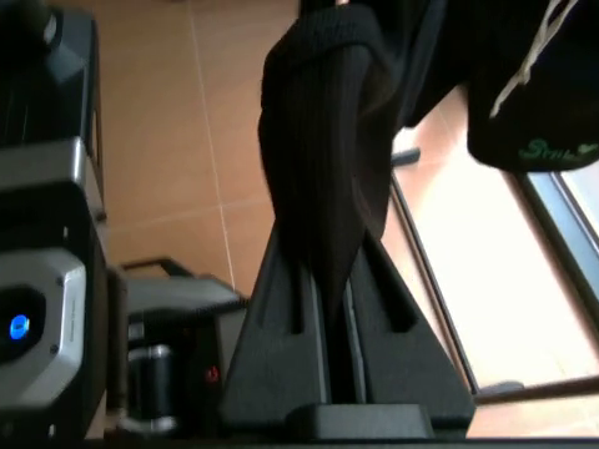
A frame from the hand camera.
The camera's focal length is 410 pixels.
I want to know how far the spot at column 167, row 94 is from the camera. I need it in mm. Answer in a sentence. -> Looking through the camera, the spot at column 167, row 94 is about 1486 millimeters away.
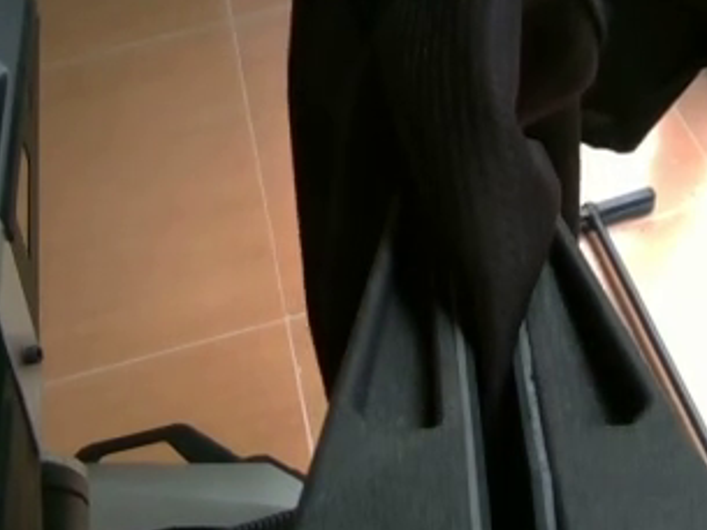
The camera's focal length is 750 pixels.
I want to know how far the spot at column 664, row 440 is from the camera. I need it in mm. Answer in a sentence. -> Looking through the camera, the spot at column 664, row 440 is about 83 millimeters away.
